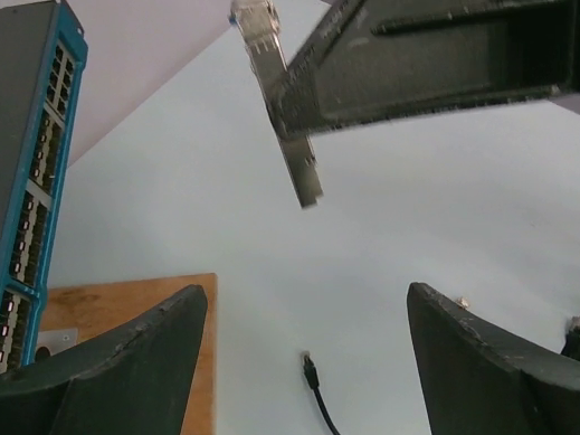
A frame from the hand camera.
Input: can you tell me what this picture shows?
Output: a wrist camera view of two black gripper fingers over a pale surface, with a cable end, a wooden board, a blue-edged rack-like object and a dark part sticking in from the top right.
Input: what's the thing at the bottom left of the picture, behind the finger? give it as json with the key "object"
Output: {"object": "brown wooden board"}
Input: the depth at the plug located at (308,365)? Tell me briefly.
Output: Roughly 497 mm from the viewpoint.
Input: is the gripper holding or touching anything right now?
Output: no, there's nothing between the two black fingers.
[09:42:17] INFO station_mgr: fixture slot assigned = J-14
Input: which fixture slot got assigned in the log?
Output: slot J-14
